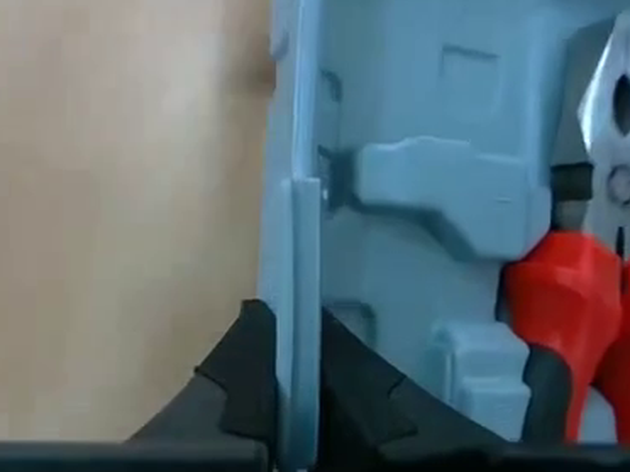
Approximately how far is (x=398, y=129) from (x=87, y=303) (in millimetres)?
75

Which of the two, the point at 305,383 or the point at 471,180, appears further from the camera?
the point at 471,180

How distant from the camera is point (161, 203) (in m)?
0.114

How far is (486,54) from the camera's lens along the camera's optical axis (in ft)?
0.426

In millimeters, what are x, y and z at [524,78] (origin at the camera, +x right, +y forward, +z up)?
(47, 132, 36)

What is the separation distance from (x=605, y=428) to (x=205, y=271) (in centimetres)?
9.3

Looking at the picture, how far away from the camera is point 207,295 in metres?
0.119

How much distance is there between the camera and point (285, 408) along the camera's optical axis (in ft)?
0.271

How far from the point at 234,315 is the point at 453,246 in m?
0.049

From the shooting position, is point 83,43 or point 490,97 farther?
point 490,97

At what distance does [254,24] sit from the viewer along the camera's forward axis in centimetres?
12.3

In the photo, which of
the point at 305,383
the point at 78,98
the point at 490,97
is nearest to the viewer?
the point at 305,383

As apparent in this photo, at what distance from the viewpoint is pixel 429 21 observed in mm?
126

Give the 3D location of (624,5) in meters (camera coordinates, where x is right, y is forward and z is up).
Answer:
(0.072, 0.142, 0.055)

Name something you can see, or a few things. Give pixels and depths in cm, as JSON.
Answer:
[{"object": "pliers", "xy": [600, 291], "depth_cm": 12.0}]

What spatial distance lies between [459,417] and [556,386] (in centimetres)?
5.6

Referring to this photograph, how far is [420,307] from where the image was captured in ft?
0.393

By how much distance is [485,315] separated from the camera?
0.407ft
